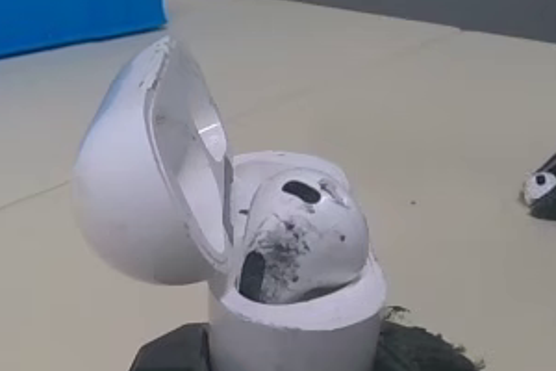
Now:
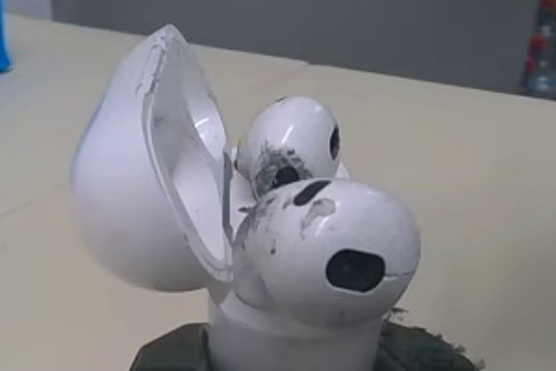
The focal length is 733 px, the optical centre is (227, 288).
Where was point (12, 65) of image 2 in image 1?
[168, 23]
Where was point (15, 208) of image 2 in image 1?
hidden
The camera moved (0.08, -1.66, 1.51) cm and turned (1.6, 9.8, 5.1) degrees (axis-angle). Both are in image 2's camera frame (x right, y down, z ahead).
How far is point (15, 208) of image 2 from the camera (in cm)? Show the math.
Match in image 1: hidden, so can't triangulate
Estimated depth ≈ 35.1 cm
